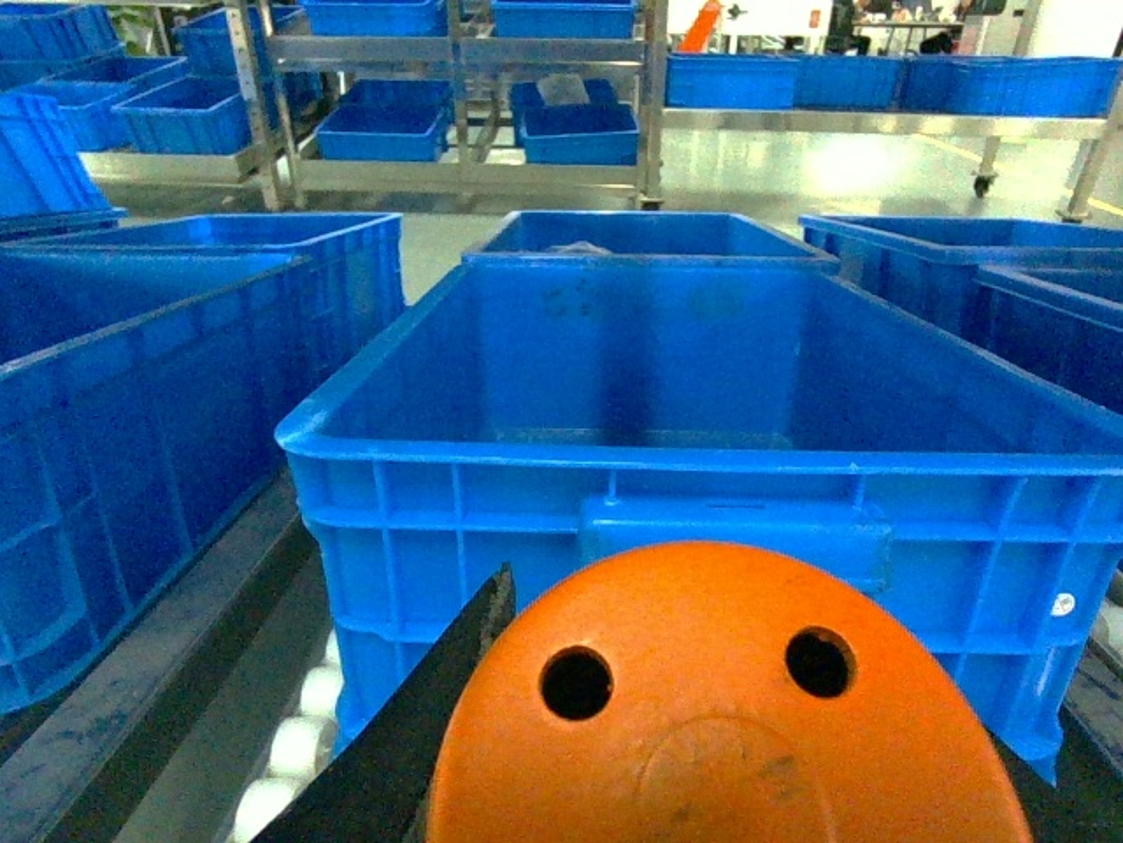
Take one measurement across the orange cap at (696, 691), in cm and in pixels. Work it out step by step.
True size ≈ 4.8 cm
Opposite edges: (464, 691), (960, 691)
Size in the image = 960 - 464 = 496 px
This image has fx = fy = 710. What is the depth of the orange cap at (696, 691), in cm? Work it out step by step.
Distance = focal length × true size / size in the image = 710 × 4.8 / 496 = 6.9 cm
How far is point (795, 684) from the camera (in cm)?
6.6
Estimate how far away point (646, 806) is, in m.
0.061
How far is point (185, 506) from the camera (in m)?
0.454
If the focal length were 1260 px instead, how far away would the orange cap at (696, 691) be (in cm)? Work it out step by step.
Distance = focal length × true size / size in the image = 1260 × 4.8 / 496 = 12.2 cm
